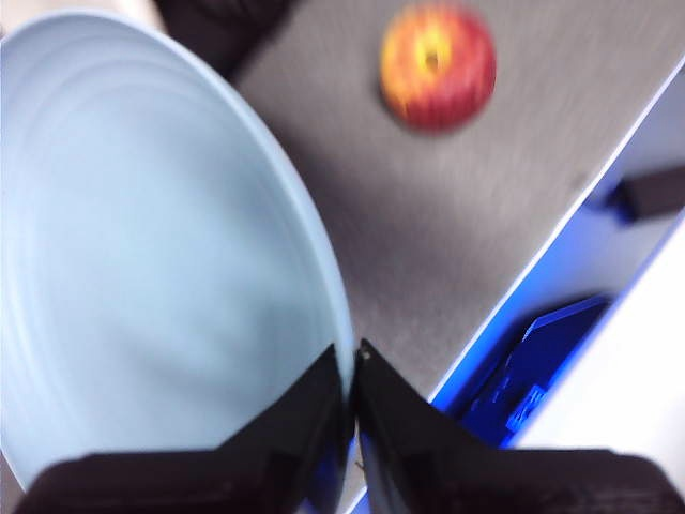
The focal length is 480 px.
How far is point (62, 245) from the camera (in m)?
0.20
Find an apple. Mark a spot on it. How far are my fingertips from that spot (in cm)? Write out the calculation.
Where the fingertips would meet: at (350, 355), depth ≈ 13.3 cm
Apple: at (439, 48), depth ≈ 29.4 cm
Forward = object depth − fingertip depth = 29.4 − 13.3 = 16.1 cm
Right of the fingertips ≈ 5.3 cm
Down from the fingertips ≈ -15.3 cm
Distance = √(forward² + right² + down²) = √(16.1² + 5.3² + (-15.3)²) = 22.8 cm
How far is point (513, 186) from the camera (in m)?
0.32
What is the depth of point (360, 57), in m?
0.37
